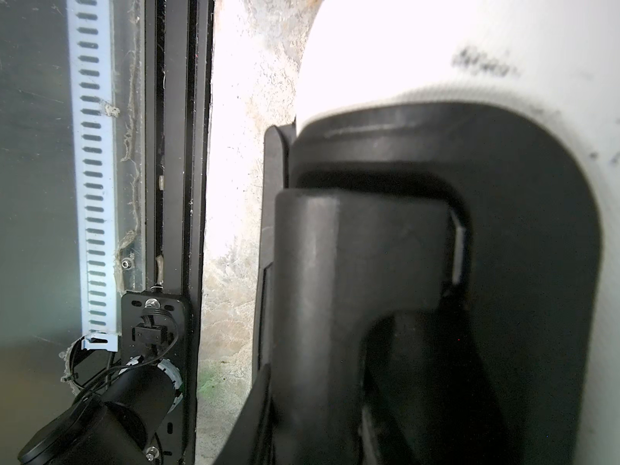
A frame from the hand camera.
Where along the depth axis is pixel (121, 154), counting from the camera?
[A] 163 mm
[B] 257 mm
-> B
Give me the direct distance from pixel (151, 134) to pixel (3, 309).
[A] 122 mm
[B] 1129 mm
[C] 538 mm
[D] 256 mm
-> D
Of pixel (151, 134) and pixel (276, 442), which lies nearer to the camera?
[A] pixel (276, 442)
[B] pixel (151, 134)
-> A
